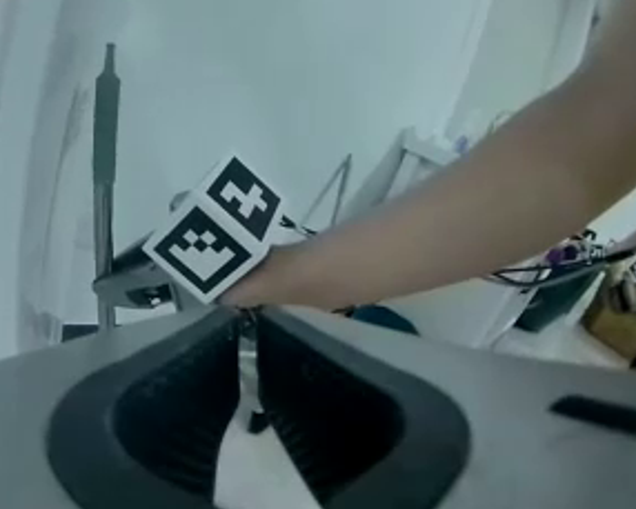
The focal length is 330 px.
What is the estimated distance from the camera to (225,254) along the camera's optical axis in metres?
0.226

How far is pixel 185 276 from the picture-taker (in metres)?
0.233

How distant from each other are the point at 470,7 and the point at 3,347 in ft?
4.675

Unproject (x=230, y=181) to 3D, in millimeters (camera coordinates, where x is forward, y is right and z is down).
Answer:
(229, -61, -50)

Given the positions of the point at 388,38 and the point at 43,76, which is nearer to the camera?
the point at 43,76

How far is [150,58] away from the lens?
484mm

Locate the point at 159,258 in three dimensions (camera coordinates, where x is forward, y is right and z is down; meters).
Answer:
(0.225, -0.110, 0.008)

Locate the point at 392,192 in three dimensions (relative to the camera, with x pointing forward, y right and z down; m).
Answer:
(1.134, 0.252, -0.199)

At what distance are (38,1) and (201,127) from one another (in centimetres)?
55.2

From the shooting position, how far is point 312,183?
3.106 ft

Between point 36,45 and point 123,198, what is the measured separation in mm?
571

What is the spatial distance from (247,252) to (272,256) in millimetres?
27

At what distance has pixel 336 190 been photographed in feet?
3.371

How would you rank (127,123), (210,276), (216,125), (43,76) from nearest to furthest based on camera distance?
(43,76)
(210,276)
(127,123)
(216,125)

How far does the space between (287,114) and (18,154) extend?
2.186 ft

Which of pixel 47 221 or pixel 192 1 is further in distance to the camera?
pixel 192 1

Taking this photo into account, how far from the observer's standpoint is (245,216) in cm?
22.8

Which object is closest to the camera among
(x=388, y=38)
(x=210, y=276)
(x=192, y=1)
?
(x=210, y=276)

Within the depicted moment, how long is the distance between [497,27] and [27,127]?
1.542 m

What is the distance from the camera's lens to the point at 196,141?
0.653 m

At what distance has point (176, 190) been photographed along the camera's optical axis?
2.295ft

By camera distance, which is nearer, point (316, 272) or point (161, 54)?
point (316, 272)

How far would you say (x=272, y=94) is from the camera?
27.16 inches
